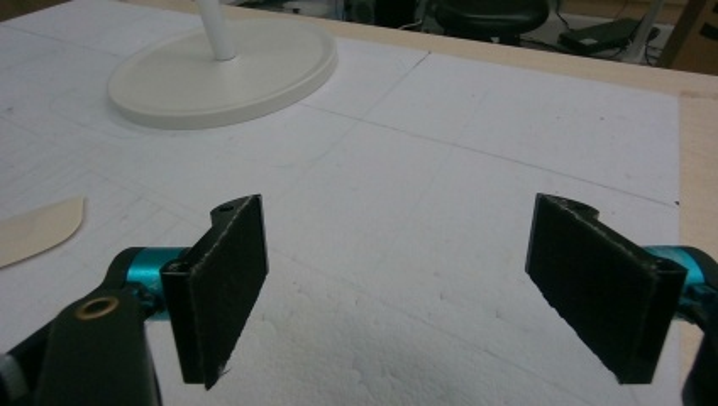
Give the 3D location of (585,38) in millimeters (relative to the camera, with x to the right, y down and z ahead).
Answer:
(1103, -802, 1779)

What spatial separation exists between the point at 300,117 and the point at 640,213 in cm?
22.1

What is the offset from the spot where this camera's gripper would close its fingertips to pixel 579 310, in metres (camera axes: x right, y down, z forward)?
(0.039, 0.017, -0.034)

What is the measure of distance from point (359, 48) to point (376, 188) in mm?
208

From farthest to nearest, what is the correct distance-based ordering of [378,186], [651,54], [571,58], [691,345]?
[651,54], [571,58], [378,186], [691,345]

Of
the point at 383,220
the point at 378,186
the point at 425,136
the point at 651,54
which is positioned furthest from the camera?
the point at 651,54

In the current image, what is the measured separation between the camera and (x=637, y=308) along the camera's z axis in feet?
0.21

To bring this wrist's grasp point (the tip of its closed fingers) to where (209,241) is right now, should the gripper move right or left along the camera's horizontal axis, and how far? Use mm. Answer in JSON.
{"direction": "left", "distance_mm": 40}

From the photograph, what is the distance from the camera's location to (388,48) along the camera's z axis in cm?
35.8

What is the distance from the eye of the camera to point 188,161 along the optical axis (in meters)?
0.25

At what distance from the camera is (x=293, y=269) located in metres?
0.18

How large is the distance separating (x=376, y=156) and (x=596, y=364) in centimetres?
15.6

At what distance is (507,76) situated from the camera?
30.0 cm

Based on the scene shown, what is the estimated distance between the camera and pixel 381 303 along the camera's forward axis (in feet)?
0.53

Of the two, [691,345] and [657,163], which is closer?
[691,345]

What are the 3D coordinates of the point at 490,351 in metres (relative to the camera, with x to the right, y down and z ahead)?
(0.052, 0.058, 0.144)

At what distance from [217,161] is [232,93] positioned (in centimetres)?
7.2

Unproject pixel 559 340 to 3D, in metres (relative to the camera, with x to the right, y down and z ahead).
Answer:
(0.079, 0.055, 0.144)

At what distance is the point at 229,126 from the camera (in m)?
0.28

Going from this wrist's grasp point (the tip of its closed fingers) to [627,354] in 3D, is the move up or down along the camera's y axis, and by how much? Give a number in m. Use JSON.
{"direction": "down", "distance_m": 0.021}

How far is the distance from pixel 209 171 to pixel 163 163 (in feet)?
0.12

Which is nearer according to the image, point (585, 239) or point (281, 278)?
point (585, 239)

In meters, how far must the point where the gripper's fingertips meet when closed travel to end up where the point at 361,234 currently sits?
0.08

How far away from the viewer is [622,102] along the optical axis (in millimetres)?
263

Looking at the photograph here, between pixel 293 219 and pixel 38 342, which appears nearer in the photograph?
pixel 38 342

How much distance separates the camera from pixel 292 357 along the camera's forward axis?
5.79 inches

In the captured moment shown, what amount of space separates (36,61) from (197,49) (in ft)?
0.66
